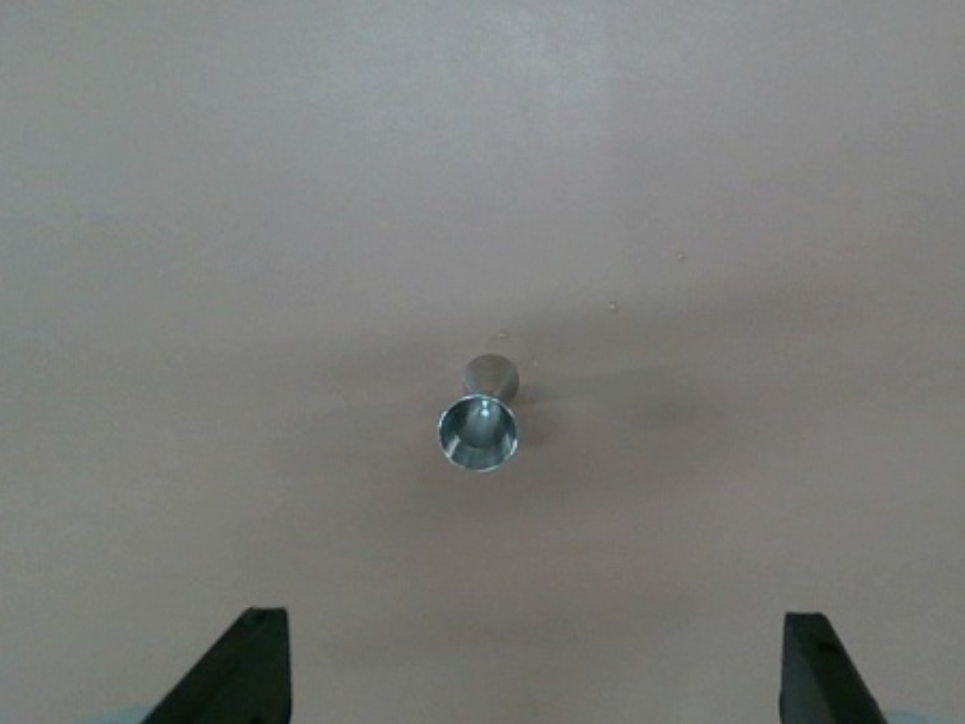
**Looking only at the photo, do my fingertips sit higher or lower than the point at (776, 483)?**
lower

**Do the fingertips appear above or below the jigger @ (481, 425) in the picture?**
below

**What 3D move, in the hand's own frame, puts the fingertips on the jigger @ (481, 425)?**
left: 59 millimeters, down: 41 millimeters and forward: 349 millimeters

